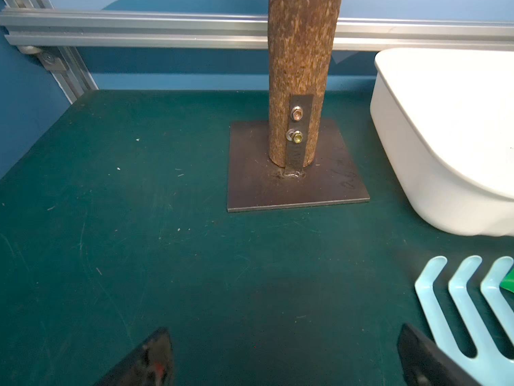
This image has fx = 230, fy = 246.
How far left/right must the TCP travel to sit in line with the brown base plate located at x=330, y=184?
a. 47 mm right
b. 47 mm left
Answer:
a.
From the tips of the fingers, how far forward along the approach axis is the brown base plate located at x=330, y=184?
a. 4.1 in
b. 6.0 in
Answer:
b.
